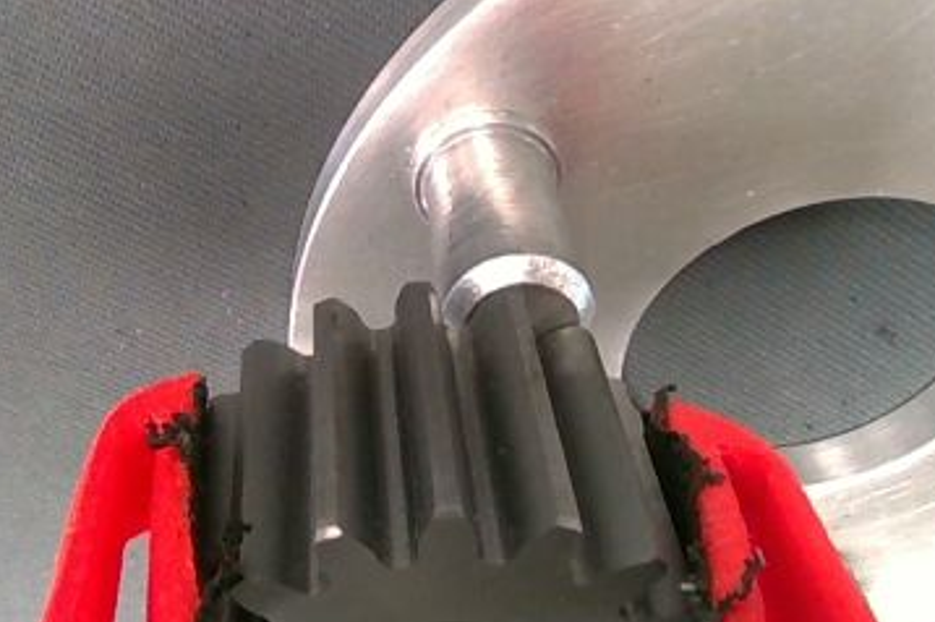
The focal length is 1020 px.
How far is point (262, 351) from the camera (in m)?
0.091
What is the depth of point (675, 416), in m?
0.084
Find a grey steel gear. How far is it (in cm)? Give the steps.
Pixel: (437, 508)
Endpoints: (236, 560), (667, 513)
Apparent span = sqrt((667 - 236)^2 + (560 - 513)^2) = 434 px
True span ≈ 3.3 cm
Distance = focal length * true span / apparent span = 1020 * 3.3 / 434 = 7.8 cm
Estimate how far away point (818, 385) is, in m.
0.144
